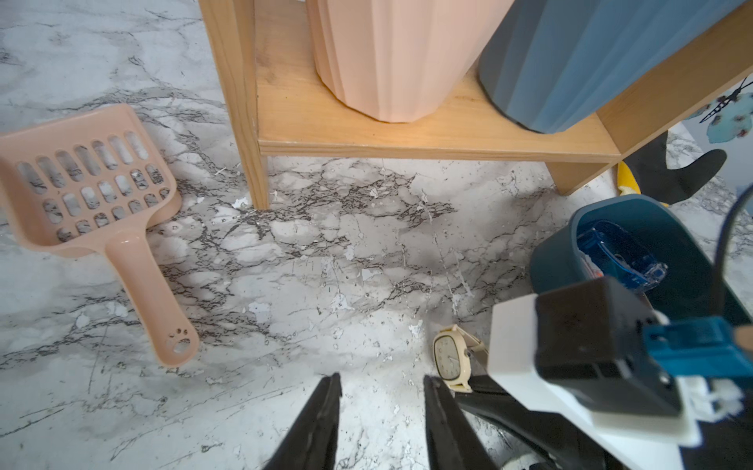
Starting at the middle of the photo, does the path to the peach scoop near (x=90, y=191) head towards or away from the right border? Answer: away from
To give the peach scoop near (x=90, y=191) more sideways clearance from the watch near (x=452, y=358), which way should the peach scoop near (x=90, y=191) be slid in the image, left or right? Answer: left
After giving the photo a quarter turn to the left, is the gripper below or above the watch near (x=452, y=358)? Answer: below
